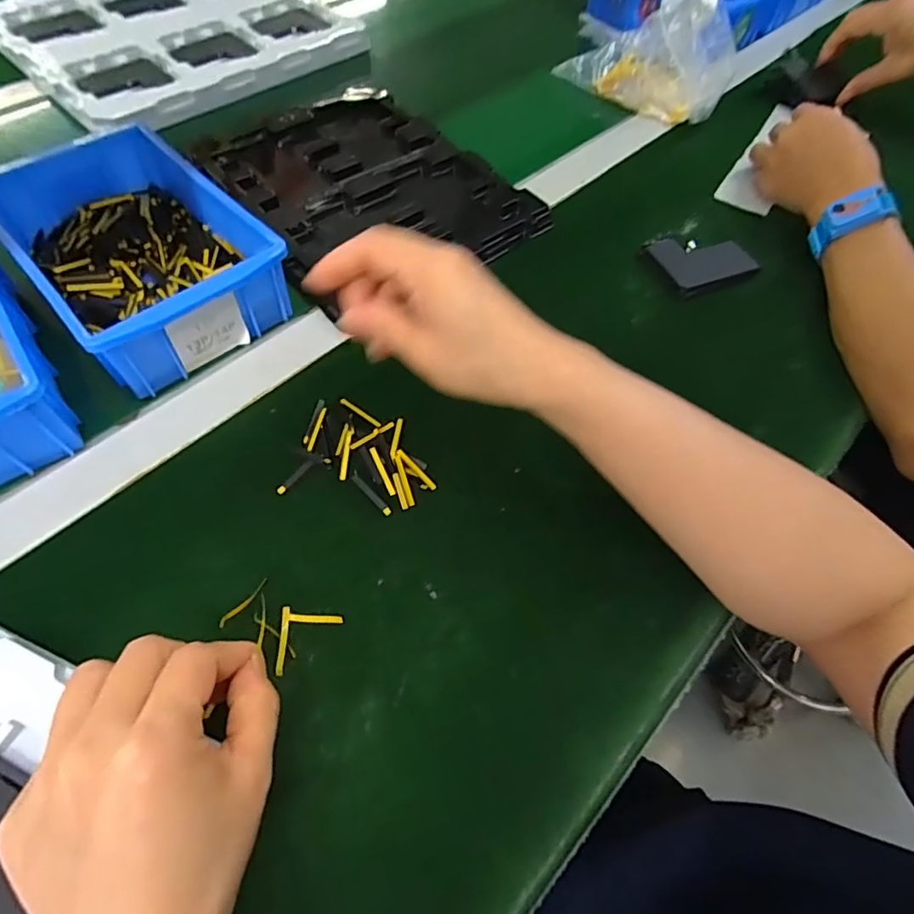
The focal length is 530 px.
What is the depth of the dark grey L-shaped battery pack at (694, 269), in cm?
45.5
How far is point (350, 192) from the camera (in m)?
0.471
